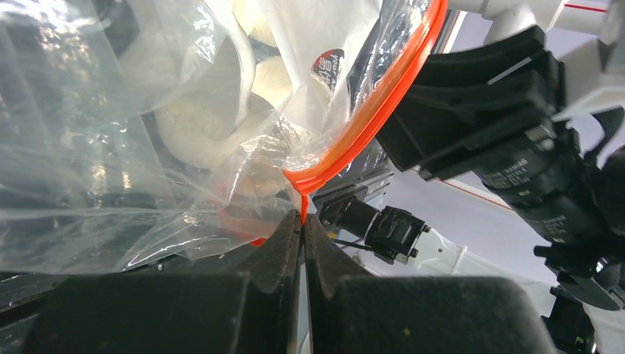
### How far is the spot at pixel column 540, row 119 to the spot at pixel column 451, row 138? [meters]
~0.049 m.

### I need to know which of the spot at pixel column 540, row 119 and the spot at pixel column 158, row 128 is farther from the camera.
The spot at pixel column 158, row 128.

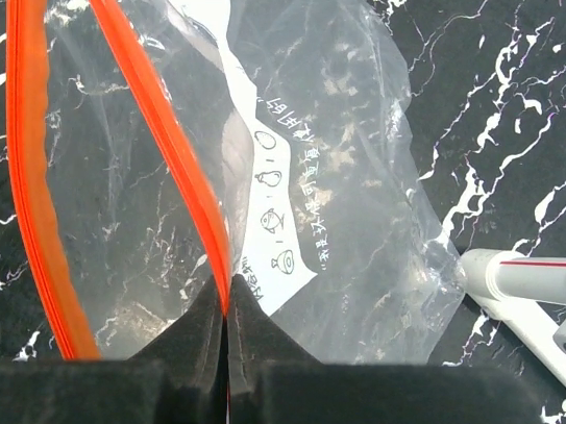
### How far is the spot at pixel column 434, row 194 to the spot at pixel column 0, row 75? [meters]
~0.326 m.

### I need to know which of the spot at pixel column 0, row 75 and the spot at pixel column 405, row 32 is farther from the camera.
The spot at pixel column 405, row 32.

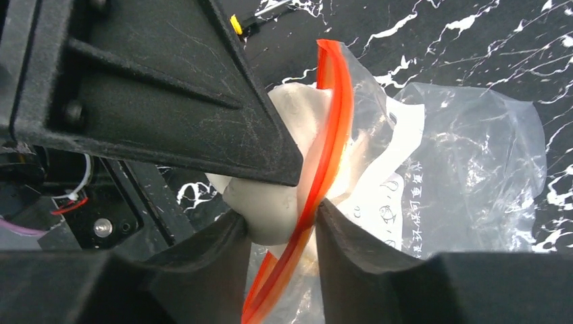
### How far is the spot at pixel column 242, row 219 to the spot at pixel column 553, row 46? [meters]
~0.352 m.

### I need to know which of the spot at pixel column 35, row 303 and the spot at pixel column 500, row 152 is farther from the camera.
The spot at pixel column 500, row 152.

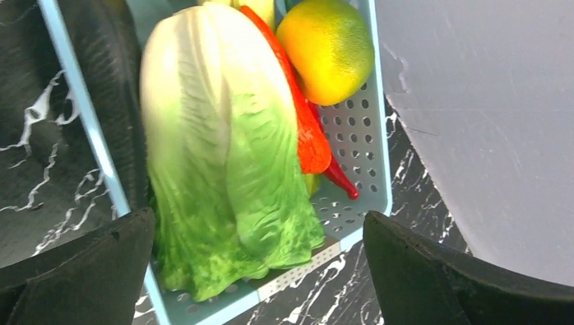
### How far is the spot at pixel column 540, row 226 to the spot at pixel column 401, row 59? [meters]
~0.280 m.

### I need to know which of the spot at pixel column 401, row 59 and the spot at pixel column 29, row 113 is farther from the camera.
The spot at pixel column 401, row 59.

